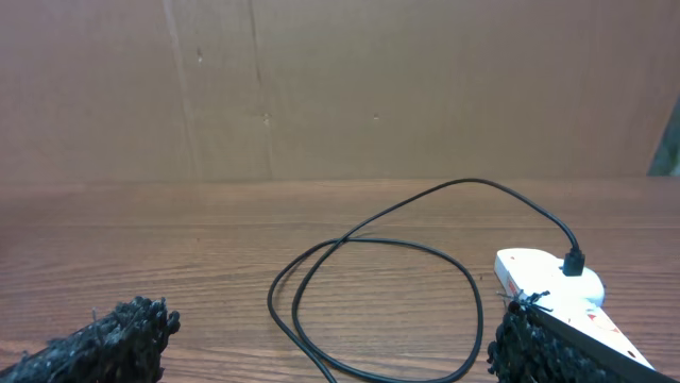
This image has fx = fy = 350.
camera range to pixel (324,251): 43.4 centimeters
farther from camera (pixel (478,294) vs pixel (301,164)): pixel (301,164)
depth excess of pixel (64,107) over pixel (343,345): 32.1 centimeters
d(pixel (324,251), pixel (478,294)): 18.3 centimeters
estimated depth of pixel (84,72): 59.5 centimeters
